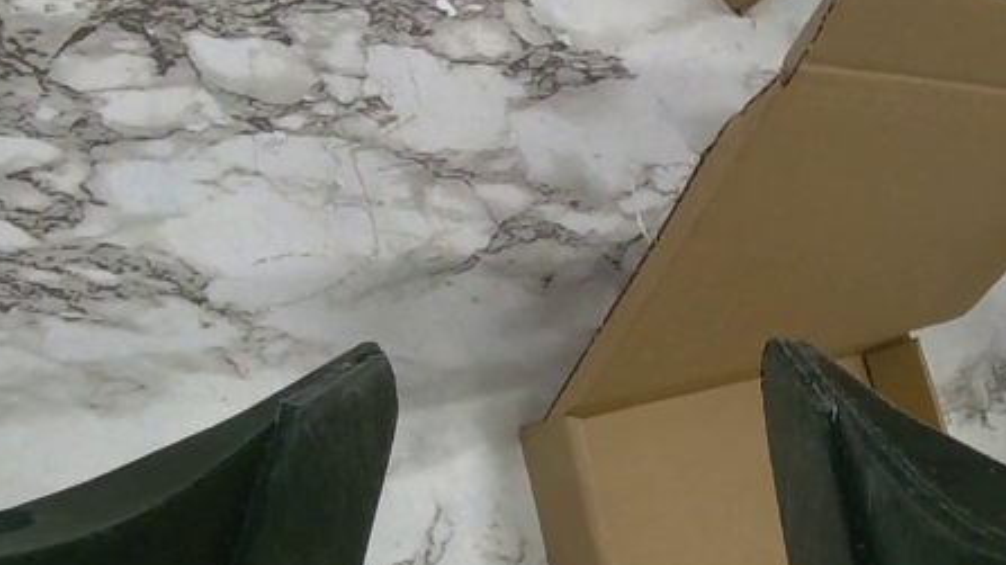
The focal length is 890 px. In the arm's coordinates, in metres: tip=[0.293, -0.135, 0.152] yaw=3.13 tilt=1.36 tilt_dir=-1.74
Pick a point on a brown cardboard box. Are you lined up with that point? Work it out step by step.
Brown cardboard box: at (935, 120)
Going straight down, the gripper lands at: (297, 482)
Gap right in the picture ≈ 0.126 m
Gap up in the picture ≈ 0.097 m
Picture right, in the arm's axes = (cos(yaw), sin(yaw)) = (cos(3.13), sin(3.13)) = (-1.000, 0.012)
Picture up, in the arm's axes = (-sin(yaw), cos(yaw)) = (-0.012, -1.000)
Move = gap right × picture right + gap up × picture up = 0.126 × (-1.000, 0.012) + 0.097 × (-0.012, -1.000) = (-0.127, -0.095) m
New position = tip + move = (0.293, -0.135) + (-0.127, -0.095) = (0.166, -0.230) m
Length of the move = √((-0.127)² + (-0.095)²) = 0.159 m
Lined up (within 0.02 m)? 0.159 ≥ 0.02, so no
